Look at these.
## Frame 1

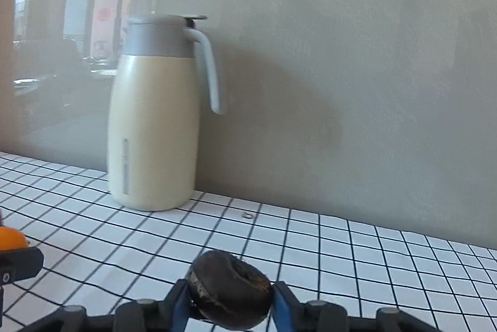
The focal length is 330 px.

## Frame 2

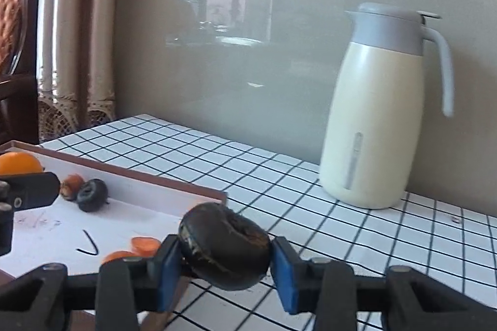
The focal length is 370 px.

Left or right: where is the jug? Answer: Right.
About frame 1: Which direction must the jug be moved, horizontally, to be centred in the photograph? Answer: Right.
